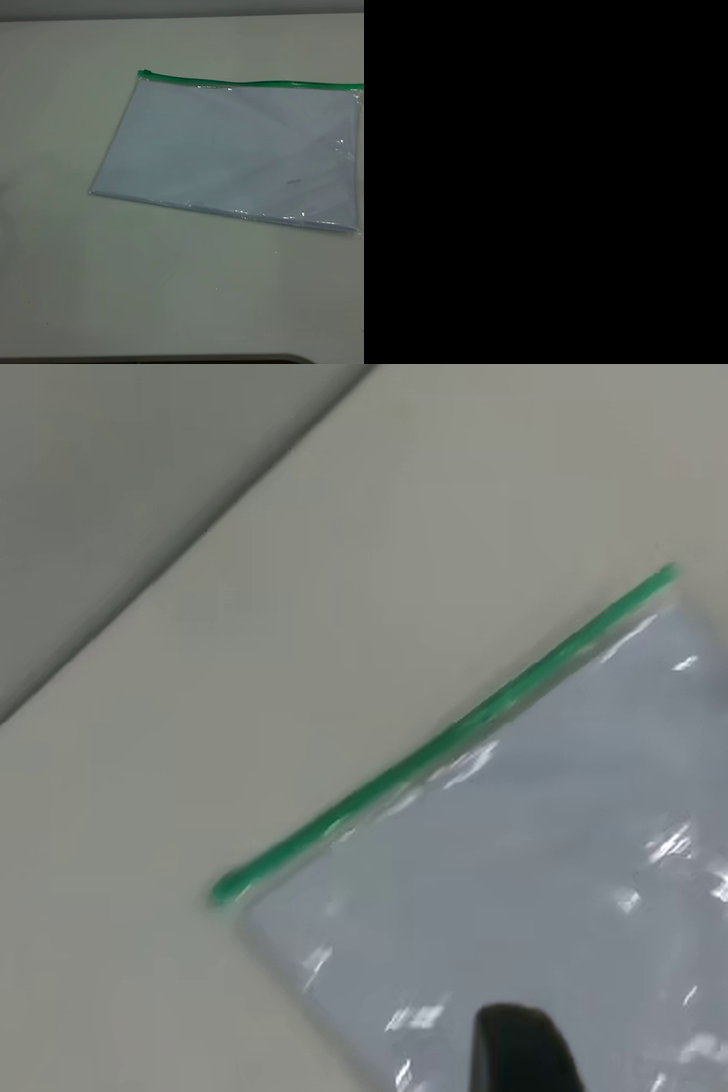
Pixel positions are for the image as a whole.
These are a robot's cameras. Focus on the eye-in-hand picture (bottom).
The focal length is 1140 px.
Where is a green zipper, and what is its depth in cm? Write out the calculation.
Location: (441, 746)
Endpoints: (210, 903), (676, 576)
Apparent size = √((676 − 210)² + (903 − 576)²) = 569 px
Actual size ≈ 29.7 cm
Distance = focal length × actual size / apparent size = 1140 × 29.7 / 569 = 59.5 cm
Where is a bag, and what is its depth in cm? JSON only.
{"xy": [572, 906], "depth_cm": 60.2}
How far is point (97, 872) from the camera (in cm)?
59.3
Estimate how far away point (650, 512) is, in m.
0.610
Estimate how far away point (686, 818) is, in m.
0.583
